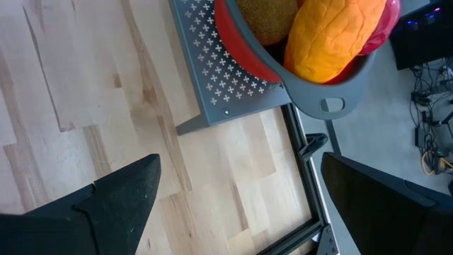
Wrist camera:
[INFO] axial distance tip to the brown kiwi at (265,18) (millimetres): 107
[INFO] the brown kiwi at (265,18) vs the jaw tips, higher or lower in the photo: higher
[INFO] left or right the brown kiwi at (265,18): right
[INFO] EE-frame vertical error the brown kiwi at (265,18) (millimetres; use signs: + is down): -72
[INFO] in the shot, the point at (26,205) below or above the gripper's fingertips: below
